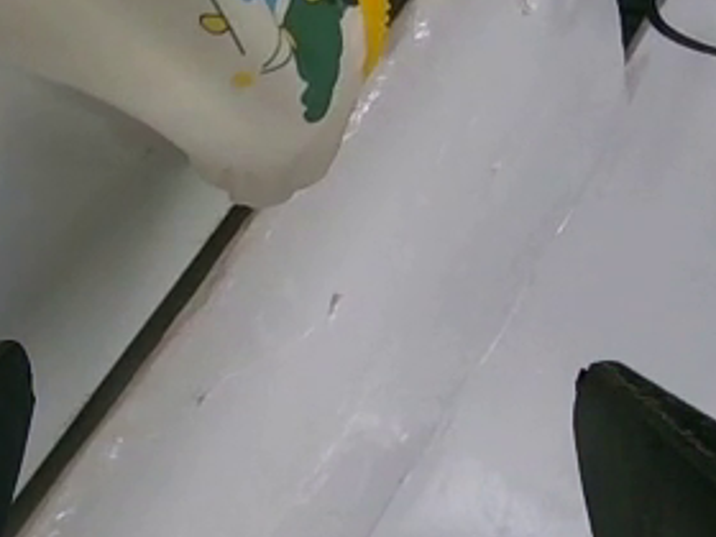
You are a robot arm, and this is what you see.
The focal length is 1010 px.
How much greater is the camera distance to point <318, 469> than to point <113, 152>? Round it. 4 in
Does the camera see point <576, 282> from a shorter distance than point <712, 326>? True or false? True
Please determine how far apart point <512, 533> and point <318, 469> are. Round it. 7 in
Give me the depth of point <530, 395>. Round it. 18 in
